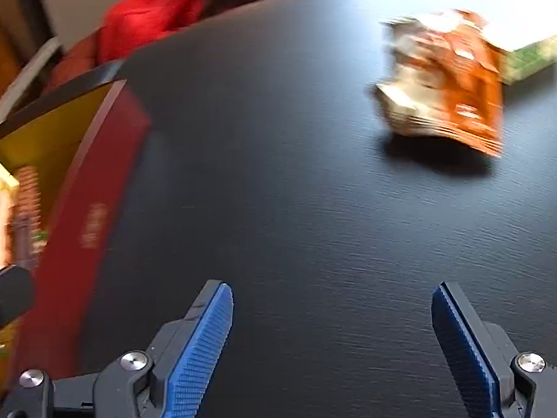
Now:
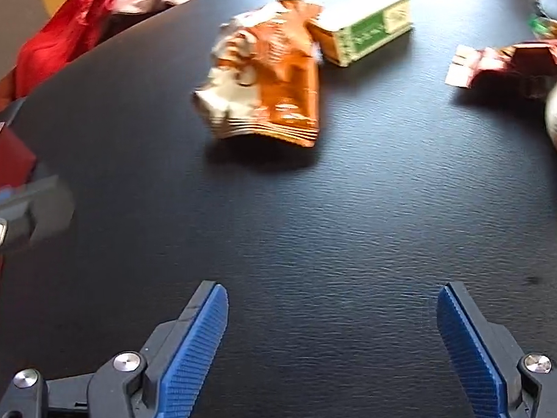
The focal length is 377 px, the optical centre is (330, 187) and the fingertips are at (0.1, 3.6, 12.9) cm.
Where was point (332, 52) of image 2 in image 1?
[497, 69]
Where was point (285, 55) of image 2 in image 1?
[471, 65]
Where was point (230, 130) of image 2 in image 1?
[413, 128]
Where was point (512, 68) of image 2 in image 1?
out of view
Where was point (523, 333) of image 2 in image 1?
out of view
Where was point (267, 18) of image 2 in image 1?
[453, 27]
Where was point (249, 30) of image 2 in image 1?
[441, 35]
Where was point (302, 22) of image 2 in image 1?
[478, 36]
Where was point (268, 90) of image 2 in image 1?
[453, 96]
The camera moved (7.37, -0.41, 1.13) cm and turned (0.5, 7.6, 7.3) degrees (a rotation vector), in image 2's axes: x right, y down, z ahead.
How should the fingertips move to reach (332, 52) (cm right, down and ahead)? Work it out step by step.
In image 1: (497, 69)
Lens distortion: too large to triangulate
Depth ≈ 24.5 cm
Right of the camera ≈ 0.1 cm
Down from the camera ≈ -9.1 cm
From the fingertips = (right, down, depth) - fingertips = (0.1, -9.1, 24.5) - (0.1, 3.6, 12.9) = (0.0, -12.7, 11.6) cm
Between the fingers? no
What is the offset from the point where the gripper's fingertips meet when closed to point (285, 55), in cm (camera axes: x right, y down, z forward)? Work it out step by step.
In image 1: (471, 65)
Lens distortion: too large to triangulate
Depth ≈ 21.0 cm
Right of the camera ≈ -2.6 cm
Down from the camera ≈ -7.7 cm
From the fingertips = (right, down, depth) - fingertips = (-2.6, -7.7, 21.0) - (0.1, 3.6, 12.9) = (-2.7, -11.3, 8.1) cm
Between the fingers? no
